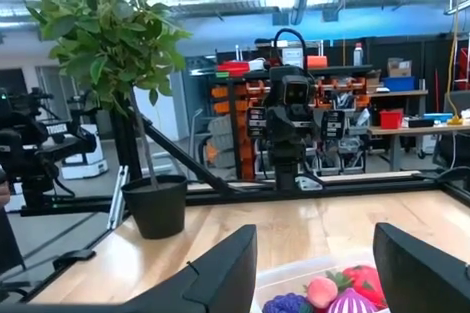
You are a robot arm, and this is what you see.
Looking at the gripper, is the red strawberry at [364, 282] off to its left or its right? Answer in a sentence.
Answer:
The lateral correction needed for the red strawberry at [364, 282] is to the right.
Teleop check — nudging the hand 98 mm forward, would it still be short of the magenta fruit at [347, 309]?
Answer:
yes
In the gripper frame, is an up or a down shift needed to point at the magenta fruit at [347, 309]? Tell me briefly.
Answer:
The gripper should go down.
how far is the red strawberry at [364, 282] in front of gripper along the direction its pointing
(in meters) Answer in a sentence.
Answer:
Only counting the approach direction, the red strawberry at [364, 282] is forward of the fingertip plane by 0.189 m.
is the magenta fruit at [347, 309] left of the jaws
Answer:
no
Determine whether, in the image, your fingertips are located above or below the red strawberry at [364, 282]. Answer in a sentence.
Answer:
The fingertips appear above the red strawberry at [364, 282] in the image.
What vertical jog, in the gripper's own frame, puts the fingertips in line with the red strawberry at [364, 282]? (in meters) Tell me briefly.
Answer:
It's 0.166 m down in the gripper's frame.
